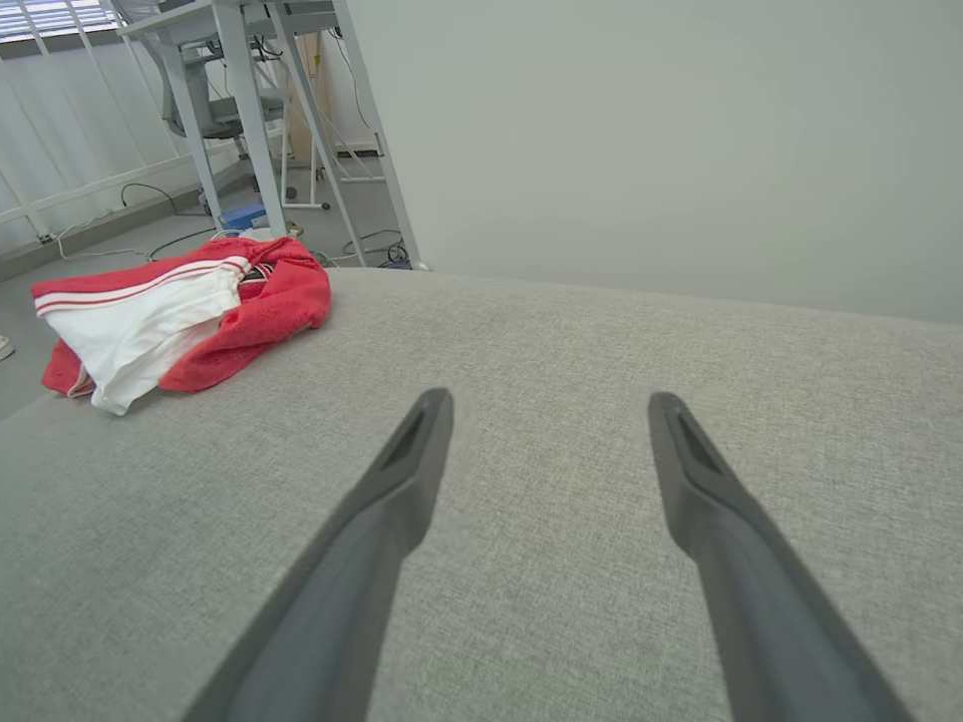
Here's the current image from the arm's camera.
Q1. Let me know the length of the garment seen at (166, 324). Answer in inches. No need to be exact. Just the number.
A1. 10

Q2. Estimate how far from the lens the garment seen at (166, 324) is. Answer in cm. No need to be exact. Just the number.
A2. 36

